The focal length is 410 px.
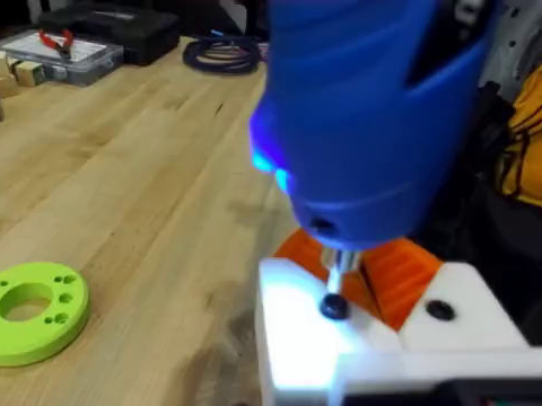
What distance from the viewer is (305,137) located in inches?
4.08

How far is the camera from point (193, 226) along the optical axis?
42.5cm

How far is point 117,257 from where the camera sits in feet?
1.232

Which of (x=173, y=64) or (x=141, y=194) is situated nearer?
(x=141, y=194)

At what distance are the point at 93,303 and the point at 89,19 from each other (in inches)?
25.46

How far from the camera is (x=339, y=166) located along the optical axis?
107 millimetres

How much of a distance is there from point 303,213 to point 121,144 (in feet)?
1.523

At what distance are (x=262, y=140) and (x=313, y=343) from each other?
61 mm

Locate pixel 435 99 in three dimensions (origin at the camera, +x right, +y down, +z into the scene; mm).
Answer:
(38, -24, 97)

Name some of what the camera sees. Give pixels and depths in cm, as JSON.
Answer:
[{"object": "screw", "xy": [331, 305], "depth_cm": 12.4}, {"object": "holder", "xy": [385, 343], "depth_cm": 12.4}]

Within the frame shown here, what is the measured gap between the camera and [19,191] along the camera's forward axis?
433mm

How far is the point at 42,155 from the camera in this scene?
49.4cm

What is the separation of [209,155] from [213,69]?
298 mm

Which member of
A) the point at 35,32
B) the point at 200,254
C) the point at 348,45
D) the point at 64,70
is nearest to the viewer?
the point at 348,45

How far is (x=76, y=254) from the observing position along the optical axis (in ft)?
1.218

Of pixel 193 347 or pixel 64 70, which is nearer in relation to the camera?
pixel 193 347

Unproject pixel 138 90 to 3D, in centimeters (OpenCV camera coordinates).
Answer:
(-22.2, -18.8, 67.7)

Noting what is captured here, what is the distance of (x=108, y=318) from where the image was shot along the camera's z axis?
1.057 feet
